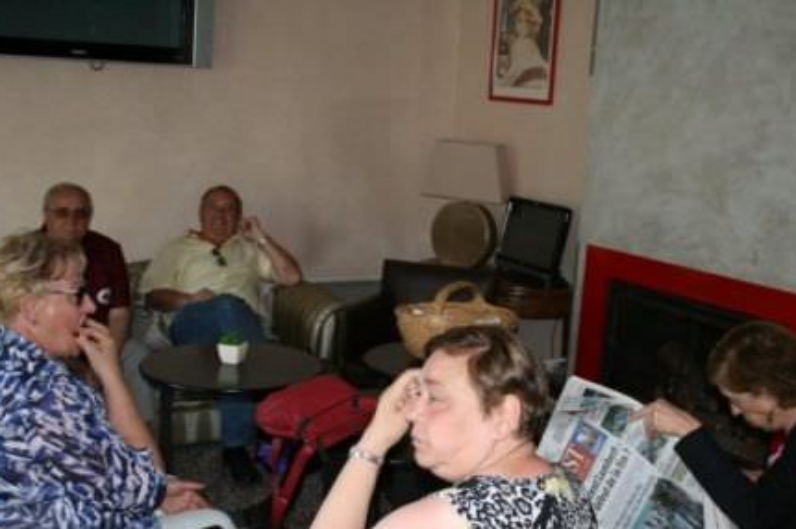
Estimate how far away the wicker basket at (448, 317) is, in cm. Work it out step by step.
Endpoints: (402, 341), (514, 311)
Real size ≈ 37.7 cm
Apparent size = √((514 − 402)² + (341 − 311)²) = 116 px
Focal length ≈ 1060 px
Distance = focal length × real size / apparent size = 1060 × 37.7 / 116 = 344.5 cm
